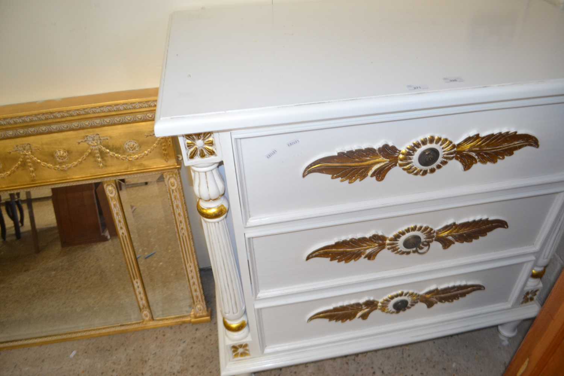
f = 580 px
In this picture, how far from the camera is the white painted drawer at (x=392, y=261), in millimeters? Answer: Roughly 1424mm.
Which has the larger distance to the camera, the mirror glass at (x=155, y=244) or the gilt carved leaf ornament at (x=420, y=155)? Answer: It's the mirror glass.
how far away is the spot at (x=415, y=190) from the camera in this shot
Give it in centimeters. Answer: Close to 129.5cm.
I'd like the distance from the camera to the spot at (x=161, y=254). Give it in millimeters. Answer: It's about 1821mm away.
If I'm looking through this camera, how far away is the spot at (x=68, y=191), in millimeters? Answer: The camera is 1690mm from the spot at (x=68, y=191).
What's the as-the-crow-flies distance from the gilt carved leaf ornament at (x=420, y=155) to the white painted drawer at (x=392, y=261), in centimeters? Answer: Around 31.0cm, point to point.
